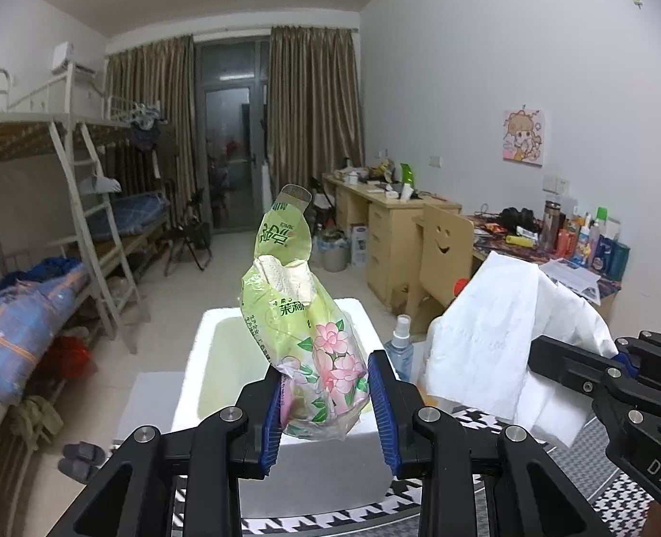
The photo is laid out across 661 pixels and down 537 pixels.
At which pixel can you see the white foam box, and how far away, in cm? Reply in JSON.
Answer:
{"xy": [327, 461], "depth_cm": 17.7}

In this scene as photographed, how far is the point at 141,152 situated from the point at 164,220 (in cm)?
96.5

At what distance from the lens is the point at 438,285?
126.7cm

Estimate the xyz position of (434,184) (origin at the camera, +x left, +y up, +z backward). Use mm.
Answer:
(-818, 669, -2174)

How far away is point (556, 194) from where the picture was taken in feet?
3.55

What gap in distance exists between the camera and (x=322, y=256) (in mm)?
2587

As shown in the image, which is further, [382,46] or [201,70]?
[201,70]

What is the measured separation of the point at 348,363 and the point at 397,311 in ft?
6.31

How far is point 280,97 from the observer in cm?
312.3

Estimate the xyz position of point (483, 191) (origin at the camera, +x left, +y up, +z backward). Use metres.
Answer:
(-0.957, 0.495, -1.631)

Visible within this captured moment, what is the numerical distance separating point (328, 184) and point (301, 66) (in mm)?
1593

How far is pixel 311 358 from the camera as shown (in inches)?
3.90

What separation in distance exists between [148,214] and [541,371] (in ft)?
10.76

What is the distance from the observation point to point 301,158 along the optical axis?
3444mm

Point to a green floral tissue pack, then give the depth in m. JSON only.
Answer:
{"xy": [306, 327], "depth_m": 0.104}

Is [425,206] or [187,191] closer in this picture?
[425,206]

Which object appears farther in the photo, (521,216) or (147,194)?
(147,194)

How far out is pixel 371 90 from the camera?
3.02 meters

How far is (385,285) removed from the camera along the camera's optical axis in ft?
6.54
